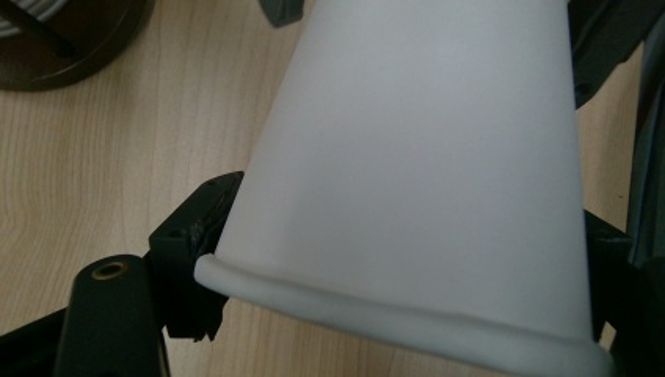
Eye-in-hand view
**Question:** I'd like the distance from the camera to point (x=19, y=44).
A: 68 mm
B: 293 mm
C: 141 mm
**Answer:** C

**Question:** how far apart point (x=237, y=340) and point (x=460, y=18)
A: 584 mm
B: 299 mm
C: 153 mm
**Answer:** C

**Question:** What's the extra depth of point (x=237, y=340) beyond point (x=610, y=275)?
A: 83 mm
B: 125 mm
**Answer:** A

